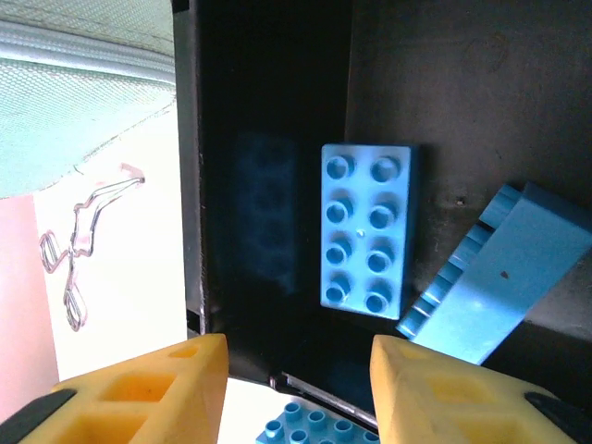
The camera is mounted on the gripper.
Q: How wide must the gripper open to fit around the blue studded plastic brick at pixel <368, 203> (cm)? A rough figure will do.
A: 3 cm
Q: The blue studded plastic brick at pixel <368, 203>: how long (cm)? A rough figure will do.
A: It comes to about 6 cm.
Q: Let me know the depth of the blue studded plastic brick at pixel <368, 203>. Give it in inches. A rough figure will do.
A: I'd estimate 5 in.
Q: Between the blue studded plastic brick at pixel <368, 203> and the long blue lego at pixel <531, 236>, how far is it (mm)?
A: They're about 49 mm apart.
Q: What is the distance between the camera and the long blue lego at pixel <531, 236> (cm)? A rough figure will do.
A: Depth: 9 cm.
